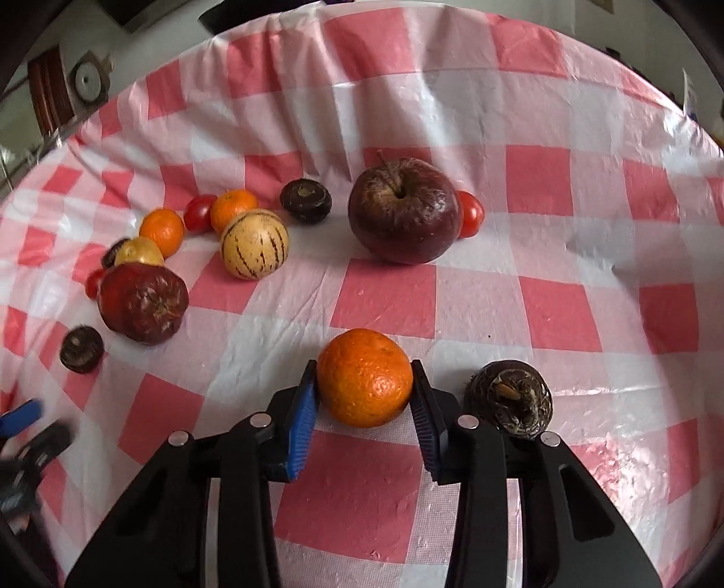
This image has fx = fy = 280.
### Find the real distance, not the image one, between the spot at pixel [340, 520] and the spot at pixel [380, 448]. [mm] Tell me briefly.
The distance is about 38 mm.

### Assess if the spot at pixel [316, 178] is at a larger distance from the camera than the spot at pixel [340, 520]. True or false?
True.

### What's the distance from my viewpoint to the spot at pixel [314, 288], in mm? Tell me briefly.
Close to 170 mm.

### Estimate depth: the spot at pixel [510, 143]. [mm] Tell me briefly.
The camera is 156 mm from the spot at pixel [510, 143].

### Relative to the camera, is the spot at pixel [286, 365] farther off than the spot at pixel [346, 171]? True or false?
False.

